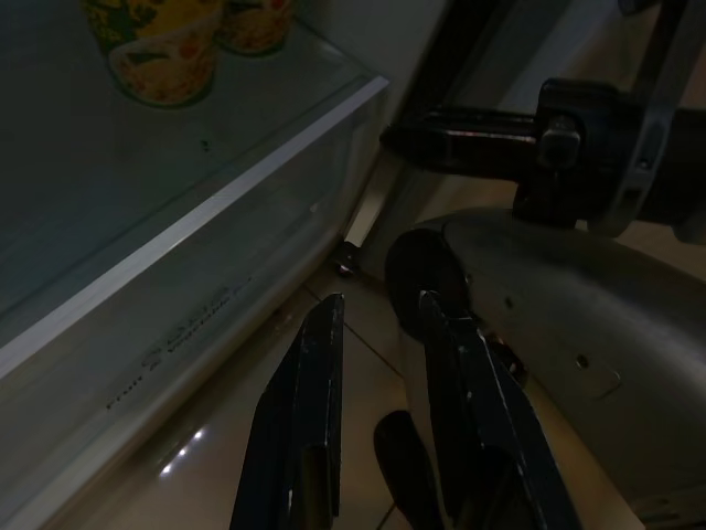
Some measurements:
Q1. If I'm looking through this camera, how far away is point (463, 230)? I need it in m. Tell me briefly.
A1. Somewhere near 0.291 metres.

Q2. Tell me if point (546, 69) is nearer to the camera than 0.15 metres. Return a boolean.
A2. False

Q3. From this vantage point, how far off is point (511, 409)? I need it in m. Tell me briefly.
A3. Point (511, 409) sits about 0.072 metres away.

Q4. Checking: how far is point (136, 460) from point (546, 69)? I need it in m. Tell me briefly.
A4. 0.569 metres

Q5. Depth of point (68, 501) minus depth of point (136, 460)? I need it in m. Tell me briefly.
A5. Looks like -0.090 metres.

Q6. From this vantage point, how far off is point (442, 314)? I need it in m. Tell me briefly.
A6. It's 0.094 metres away.

